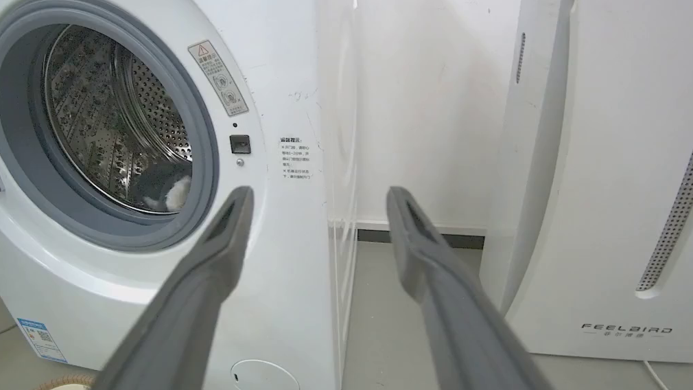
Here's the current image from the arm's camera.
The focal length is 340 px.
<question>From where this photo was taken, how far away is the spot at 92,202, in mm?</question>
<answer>It's roughly 520 mm from the lens.</answer>
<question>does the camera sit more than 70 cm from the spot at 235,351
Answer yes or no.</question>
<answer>no</answer>
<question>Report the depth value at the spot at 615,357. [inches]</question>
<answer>It's about 26.1 in away.</answer>
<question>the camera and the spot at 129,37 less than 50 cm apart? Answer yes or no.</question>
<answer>yes</answer>
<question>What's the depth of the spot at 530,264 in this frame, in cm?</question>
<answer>Looks like 59.0 cm.</answer>
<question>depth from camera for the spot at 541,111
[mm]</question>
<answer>About 501 mm.</answer>
